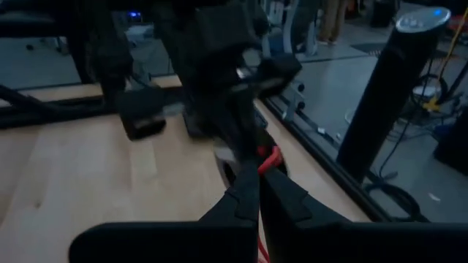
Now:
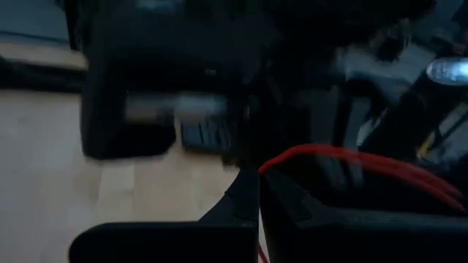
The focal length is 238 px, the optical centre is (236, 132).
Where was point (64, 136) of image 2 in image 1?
[96, 148]
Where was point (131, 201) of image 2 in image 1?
[157, 183]
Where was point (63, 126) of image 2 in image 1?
[94, 141]
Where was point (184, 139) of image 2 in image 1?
[189, 131]
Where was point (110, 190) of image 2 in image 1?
[139, 178]
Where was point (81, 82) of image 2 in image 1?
[99, 106]
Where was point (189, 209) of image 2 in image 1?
[202, 180]
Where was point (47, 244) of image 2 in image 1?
[103, 219]
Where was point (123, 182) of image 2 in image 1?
[147, 171]
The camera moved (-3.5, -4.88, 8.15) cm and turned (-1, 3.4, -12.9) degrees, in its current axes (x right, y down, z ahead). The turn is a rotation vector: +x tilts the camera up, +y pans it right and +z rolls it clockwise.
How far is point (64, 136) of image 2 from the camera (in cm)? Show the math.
Match in image 1: (96, 148)
Lens distortion: small
With the camera's turn undone = (96, 148) rotated by (1, -3.4, 12.9) degrees = (77, 110)
Disparity in y = 110 - 136 = -26 px
Pixels from centre = 110 - 132 = -22 px
Depth = (focal length × move down - pixels from centre × move ahead) / disparity = (238 × (-4.88) - (-22) × 8.15) / (-26) = (-1161.44 - (-179.3)) / (-26) = -982.14 / (-26) = 37.8 cm
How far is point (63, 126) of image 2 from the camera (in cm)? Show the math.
Match in image 1: (94, 141)
Lens distortion: small
With the camera's turn undone = (94, 141) rotated by (1, -3.4, 12.9) degrees = (76, 102)
Disparity in y = 102 - 126 = -24 px
Pixels from centre = 102 - 132 = -30 px
Depth = (focal length × move down - pixels from centre × move ahead) / disparity = (238 × (-4.88) - (-30) × 8.15) / (-24) = (-1161.44 - (-244.5)) / (-24) = -916.94 / (-24) = 38.2 cm
